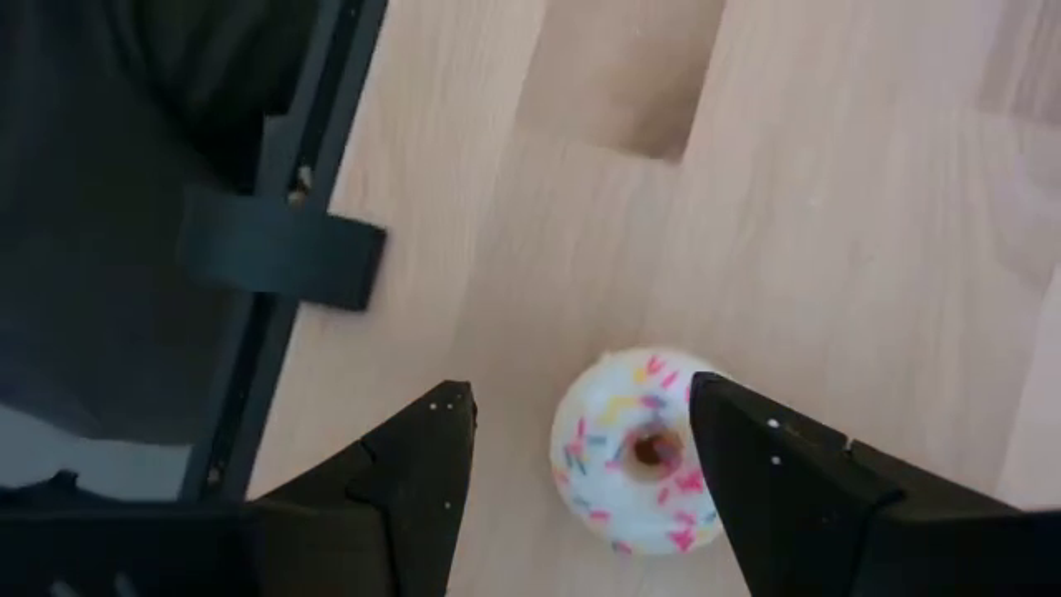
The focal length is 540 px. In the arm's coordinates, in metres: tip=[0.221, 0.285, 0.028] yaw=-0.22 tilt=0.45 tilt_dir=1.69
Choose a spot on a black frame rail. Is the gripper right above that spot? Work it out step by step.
Black frame rail: pixel (292, 249)
Going straight down, the gripper lands at: (590, 385)
Error right in the picture ~ -0.079 m
Error up in the picture ~ 0.034 m
Picture right, in the arm's axes = (cos(yaw), sin(yaw)) = (cos(-0.22), sin(-0.22)) = (0.976, -0.218)
Picture up, in the arm's axes = (-sin(yaw), cos(yaw)) = (0.218, 0.976)
Move = error right * picture right + error up * picture up = -0.079 * (0.976, -0.218) + 0.034 * (0.218, 0.976) = (-0.070, 0.050) m
New position = tip + move = (0.221, 0.285) + (-0.070, 0.050) = (0.151, 0.335) m
Length of the move = sqrt((-0.070)**2 + 0.050**2) = 0.086 m
Lined up (within 0.02 m)? 0.086 >= 0.02, so no
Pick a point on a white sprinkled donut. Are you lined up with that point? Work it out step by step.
White sprinkled donut: pixel (639, 448)
Going straight down, the gripper lands at: (590, 385)
Error right in the picture ~ 0.012 m
Error up in the picture ~ -0.015 m
Picture right, in the arm's axes = (cos(yaw), sin(yaw)) = (cos(-0.22), sin(-0.22)) = (0.976, -0.218)
Picture up, in the arm's axes = (-sin(yaw), cos(yaw)) = (0.218, 0.976)
Move = error right * picture right + error up * picture up = 0.012 * (0.976, -0.218) + (-0.015) * (0.218, 0.976) = (0.008, -0.017) m
New position = tip + move = (0.221, 0.285) + (0.008, -0.017) = (0.229, 0.268) m
Length of the move = sqrt(0.008**2 + (-0.017)**2) = 0.019 m
Lined up (within 0.02 m)? 0.019 < 0.02, so yes
